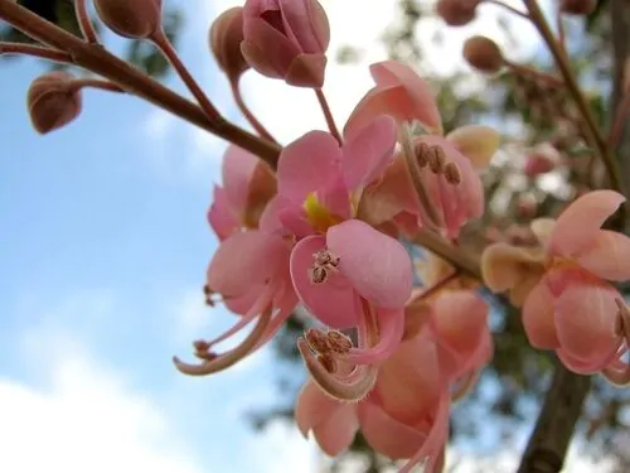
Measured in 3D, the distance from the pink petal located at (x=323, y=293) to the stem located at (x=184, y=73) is 1.3 in.
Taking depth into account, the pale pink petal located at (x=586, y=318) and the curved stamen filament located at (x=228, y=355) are 1.8 in apart.
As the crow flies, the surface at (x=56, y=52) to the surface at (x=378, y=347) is 2.1 in.
